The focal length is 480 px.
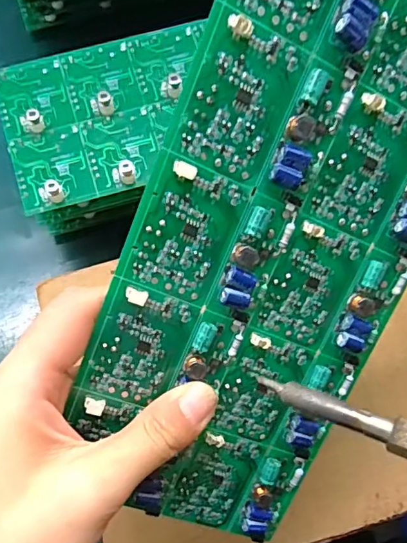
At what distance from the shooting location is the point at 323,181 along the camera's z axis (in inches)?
7.00

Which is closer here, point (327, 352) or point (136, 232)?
point (136, 232)

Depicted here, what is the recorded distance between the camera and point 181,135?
0.167 meters

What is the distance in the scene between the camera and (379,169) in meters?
0.180

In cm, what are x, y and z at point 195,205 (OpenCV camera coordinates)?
(-0.3, -2.0, 17.2)

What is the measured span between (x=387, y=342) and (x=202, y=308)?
0.189 metres

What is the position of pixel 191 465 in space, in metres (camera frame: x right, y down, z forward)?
(-0.005, 0.082, 0.189)

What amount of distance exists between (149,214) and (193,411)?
71 millimetres

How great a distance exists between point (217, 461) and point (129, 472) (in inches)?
2.06

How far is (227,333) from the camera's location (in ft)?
0.595

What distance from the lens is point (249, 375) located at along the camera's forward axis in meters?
0.186

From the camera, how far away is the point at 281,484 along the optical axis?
197 mm

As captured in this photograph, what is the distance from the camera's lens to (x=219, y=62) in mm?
166

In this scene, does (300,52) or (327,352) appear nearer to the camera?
(300,52)

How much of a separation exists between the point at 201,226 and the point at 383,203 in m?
0.068

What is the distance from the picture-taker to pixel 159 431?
16.2cm

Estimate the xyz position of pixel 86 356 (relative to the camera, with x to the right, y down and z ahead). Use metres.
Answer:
(-0.043, 0.033, 0.174)

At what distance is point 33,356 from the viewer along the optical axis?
0.519ft

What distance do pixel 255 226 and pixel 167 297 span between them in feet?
0.131

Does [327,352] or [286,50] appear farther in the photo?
[327,352]

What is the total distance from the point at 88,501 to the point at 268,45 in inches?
6.07
